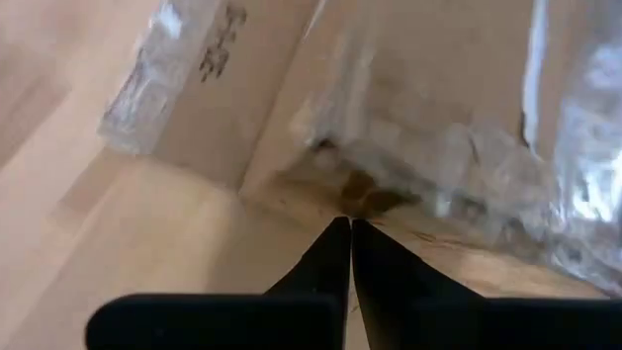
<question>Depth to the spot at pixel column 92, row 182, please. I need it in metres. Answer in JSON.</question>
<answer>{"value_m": 0.167}</answer>
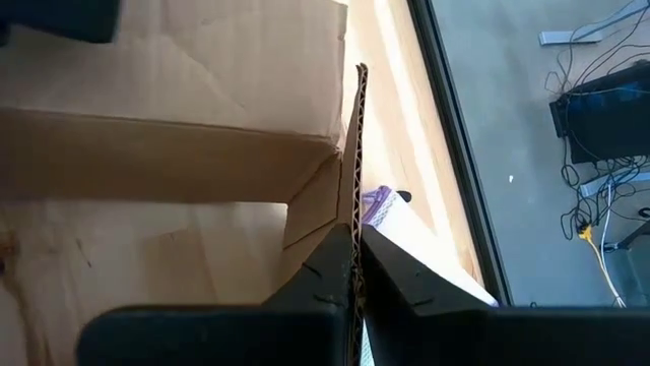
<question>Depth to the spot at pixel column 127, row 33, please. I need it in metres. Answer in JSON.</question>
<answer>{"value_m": 0.152}</answer>
